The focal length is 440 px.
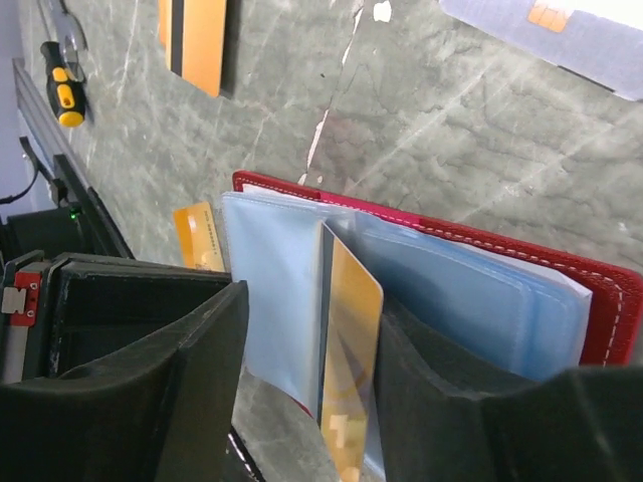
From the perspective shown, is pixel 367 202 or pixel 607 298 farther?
pixel 367 202

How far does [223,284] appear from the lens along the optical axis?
0.206 metres

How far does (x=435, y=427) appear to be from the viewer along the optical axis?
63 millimetres

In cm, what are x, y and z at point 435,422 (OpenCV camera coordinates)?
(1.7, 2.6, 6.3)

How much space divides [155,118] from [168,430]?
0.761 feet

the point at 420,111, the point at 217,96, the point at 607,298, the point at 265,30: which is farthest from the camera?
the point at 217,96

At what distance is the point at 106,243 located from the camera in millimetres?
390

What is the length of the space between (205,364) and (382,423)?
0.173 feet

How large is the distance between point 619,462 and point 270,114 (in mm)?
169

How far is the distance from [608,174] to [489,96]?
0.034m

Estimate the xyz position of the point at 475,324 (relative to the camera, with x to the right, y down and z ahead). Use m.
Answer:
(0.041, 0.022, 0.116)

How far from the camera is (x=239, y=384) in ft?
0.861

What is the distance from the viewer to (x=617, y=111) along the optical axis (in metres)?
0.090

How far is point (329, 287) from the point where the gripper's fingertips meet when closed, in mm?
8

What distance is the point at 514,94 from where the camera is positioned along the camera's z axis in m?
0.105

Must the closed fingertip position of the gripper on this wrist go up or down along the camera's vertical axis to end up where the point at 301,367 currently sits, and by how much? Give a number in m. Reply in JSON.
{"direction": "down", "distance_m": 0.033}

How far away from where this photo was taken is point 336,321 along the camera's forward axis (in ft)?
0.477

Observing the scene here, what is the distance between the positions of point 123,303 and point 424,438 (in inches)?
6.01

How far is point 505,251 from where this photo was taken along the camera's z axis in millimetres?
115

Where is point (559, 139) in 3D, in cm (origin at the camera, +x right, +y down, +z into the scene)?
(5.5, -2.4, 10.0)

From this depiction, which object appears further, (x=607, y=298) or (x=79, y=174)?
(x=79, y=174)

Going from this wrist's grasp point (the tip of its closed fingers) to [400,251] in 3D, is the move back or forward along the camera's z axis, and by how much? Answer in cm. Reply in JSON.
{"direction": "back", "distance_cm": 1.8}

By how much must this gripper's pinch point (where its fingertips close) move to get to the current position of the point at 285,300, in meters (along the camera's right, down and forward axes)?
(-0.009, 0.006, 0.027)

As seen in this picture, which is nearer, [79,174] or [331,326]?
[331,326]

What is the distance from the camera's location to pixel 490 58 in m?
0.108

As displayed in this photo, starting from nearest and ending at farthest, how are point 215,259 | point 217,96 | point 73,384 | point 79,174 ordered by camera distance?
point 73,384 → point 217,96 → point 215,259 → point 79,174

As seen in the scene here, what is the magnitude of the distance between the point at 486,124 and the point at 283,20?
0.091 meters
